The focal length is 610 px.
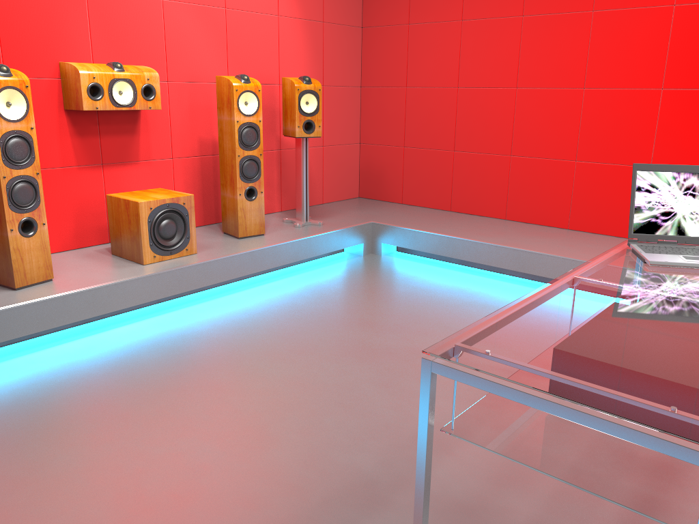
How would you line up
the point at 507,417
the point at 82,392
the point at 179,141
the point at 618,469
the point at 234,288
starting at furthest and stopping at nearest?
1. the point at 179,141
2. the point at 234,288
3. the point at 82,392
4. the point at 507,417
5. the point at 618,469

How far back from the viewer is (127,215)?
11.1 feet

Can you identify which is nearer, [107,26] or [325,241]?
[107,26]

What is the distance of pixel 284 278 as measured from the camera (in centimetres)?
403

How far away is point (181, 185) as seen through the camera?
420 cm

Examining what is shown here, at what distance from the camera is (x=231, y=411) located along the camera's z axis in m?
2.35

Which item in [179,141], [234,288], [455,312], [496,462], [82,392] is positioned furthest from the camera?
[179,141]

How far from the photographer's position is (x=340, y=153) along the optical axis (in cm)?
539

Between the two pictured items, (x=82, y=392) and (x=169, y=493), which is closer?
(x=169, y=493)

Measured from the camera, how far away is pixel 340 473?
6.47 ft

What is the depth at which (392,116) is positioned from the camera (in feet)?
17.3

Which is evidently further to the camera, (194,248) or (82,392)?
(194,248)

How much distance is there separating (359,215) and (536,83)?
164 centimetres

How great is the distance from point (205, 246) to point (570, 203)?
261 centimetres

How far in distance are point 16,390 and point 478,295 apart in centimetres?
254

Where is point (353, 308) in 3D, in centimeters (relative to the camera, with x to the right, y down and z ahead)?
(2, 27, 349)

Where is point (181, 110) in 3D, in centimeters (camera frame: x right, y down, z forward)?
(-113, -102, 408)

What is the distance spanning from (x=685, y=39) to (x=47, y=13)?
376 cm

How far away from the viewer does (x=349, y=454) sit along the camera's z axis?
6.83 feet

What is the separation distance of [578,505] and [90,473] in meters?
1.54

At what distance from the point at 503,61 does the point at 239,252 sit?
8.10 feet

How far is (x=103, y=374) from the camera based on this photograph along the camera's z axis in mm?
2638

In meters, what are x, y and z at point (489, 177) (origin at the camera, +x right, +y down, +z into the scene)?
(1.11, -0.67, 4.79)
